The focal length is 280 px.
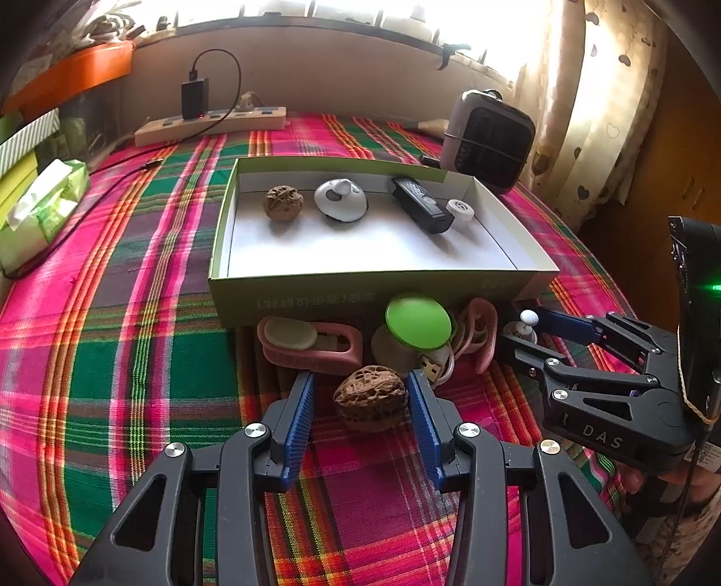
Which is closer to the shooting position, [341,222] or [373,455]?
[373,455]

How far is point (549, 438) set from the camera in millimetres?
128

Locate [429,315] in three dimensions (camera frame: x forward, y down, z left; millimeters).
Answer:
(130, 4, -33)

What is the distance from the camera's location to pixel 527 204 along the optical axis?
365 mm

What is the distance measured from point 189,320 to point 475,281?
0.166m

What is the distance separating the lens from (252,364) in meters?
0.127

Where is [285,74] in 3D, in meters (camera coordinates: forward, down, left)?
(0.387, -0.453, 0.147)

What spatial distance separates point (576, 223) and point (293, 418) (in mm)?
1066

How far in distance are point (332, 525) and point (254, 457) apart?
54mm

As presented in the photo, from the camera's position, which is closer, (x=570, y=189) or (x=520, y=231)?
(x=520, y=231)

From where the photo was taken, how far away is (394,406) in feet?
0.351

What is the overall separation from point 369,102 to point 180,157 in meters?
0.409

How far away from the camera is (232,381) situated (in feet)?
0.392

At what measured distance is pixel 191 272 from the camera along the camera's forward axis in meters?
0.153

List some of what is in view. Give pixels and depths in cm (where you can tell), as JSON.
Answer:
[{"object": "pink holder", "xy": [311, 347], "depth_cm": 11.8}, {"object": "black remote", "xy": [422, 204], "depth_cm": 21.4}, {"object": "white round gadget", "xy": [340, 199], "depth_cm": 20.2}, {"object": "walnut", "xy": [371, 397], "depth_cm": 10.4}, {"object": "USB cable", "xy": [433, 368]}, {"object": "small white cap", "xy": [460, 210], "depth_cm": 23.2}]

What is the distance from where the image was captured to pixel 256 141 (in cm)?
30.0

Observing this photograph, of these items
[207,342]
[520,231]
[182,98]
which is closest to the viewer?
[207,342]

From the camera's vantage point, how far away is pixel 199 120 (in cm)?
29.6
